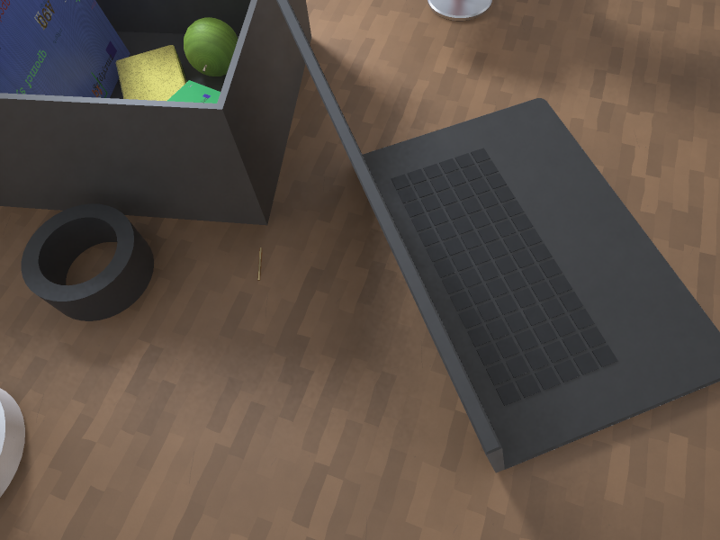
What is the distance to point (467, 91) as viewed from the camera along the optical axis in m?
0.64

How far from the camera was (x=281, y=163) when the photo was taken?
0.60 metres

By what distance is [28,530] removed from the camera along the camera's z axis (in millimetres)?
434

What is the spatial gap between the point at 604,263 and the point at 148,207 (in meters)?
0.47

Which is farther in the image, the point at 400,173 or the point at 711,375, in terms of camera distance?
the point at 400,173

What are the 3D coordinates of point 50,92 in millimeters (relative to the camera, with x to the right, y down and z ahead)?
(-333, -191, 561)

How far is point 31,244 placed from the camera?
0.51 metres

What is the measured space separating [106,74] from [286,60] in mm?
239

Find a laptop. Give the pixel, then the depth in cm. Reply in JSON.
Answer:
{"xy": [529, 276], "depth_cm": 50.3}

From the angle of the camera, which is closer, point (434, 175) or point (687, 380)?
point (687, 380)

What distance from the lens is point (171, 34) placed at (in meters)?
0.71

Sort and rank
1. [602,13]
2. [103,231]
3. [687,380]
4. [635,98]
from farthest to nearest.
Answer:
1. [602,13]
2. [635,98]
3. [103,231]
4. [687,380]

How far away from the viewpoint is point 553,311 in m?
0.48

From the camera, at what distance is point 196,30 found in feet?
2.01

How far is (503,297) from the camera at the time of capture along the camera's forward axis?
0.49 meters

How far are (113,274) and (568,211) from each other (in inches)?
17.82

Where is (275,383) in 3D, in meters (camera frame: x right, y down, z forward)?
(-0.078, 0.105, 0.481)

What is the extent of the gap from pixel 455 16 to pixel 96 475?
26.43 inches
